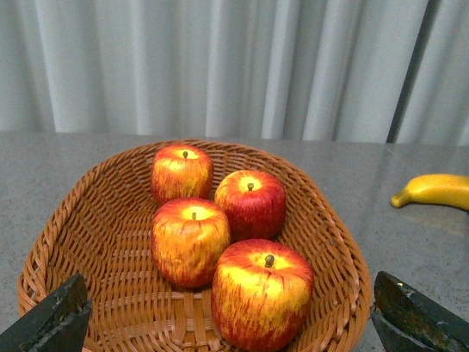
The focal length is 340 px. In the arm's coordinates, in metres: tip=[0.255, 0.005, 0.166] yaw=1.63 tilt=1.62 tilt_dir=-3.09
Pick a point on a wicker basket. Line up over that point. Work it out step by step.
Wicker basket: at (154, 351)
Spot straight below the gripper: below the picture
Gap right in the picture ≈ -0.033 m
Gap up in the picture ≈ 0.081 m
Picture right, in the arm's axes = (cos(yaw), sin(yaw)) = (cos(1.63), sin(1.63)) = (-0.059, 0.998)
Picture up, in the arm's axes = (-sin(yaw), cos(yaw)) = (-0.998, -0.059)
Move = gap right × picture right + gap up × picture up = -0.033 × (-0.059, 0.998) + 0.081 × (-0.998, -0.059) = (-0.079, -0.038) m
New position = tip + move = (0.255, 0.005) + (-0.079, -0.038) = (0.176, -0.033) m
Length of the move = √((-0.079)² + (-0.038)²) = 0.088 m
Lined up already (within 0.02 m)? 0.088 ≥ 0.02, so no
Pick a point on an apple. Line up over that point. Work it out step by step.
Apple: at (263, 281)
Spot straight below the gripper: below the picture
Gap right in the picture ≈ 0.034 m
Gap up in the picture ≈ 0.077 m
Picture right, in the arm's axes = (cos(yaw), sin(yaw)) = (cos(1.63), sin(1.63)) = (-0.059, 0.998)
Picture up, in the arm's axes = (-sin(yaw), cos(yaw)) = (-0.998, -0.059)
Move = gap right × picture right + gap up × picture up = 0.034 × (-0.059, 0.998) + 0.077 × (-0.998, -0.059) = (-0.079, 0.029) m
New position = tip + move = (0.255, 0.005) + (-0.079, 0.029) = (0.176, 0.034) m
Length of the move = √((-0.079)² + 0.029²) = 0.084 m
Lined up already (within 0.02 m)? 0.084 ≥ 0.02, so no
